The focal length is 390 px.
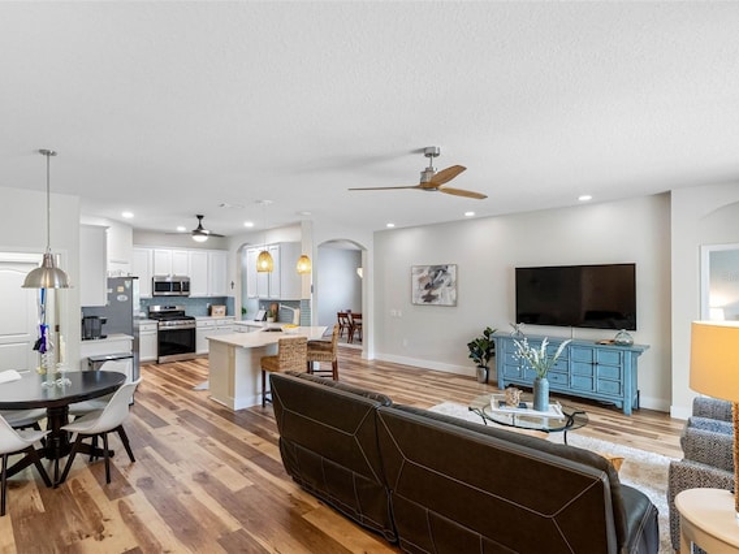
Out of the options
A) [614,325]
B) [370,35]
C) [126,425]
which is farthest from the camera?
[614,325]

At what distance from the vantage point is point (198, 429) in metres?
4.17

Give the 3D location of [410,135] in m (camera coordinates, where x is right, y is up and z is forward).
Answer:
(0.30, 1.06, 2.97)

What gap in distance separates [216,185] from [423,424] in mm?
3580

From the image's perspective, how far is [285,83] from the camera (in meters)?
2.19

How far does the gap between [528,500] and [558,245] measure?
16.2 feet

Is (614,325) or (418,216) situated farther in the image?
(418,216)

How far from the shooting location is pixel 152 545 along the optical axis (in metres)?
2.31

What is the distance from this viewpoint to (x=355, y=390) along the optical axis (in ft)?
8.43

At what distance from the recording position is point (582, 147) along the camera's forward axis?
3.31 m

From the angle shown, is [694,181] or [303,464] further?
[694,181]

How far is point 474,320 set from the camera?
684 cm

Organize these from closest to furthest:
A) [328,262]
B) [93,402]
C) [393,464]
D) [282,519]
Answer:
[393,464], [282,519], [93,402], [328,262]

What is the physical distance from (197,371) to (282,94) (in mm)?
6039

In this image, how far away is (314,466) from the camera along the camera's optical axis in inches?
109

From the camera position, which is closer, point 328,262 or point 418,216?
point 418,216

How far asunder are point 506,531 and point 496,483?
0.73 feet

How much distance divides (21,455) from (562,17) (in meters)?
5.17

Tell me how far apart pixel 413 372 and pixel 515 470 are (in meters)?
5.49

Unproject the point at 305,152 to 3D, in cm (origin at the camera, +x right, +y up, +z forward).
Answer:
(-55, 106, 333)

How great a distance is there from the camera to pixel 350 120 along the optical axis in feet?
8.81

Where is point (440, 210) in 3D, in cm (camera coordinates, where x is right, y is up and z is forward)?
(106, 101, 599)

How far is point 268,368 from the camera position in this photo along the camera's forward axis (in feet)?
16.1
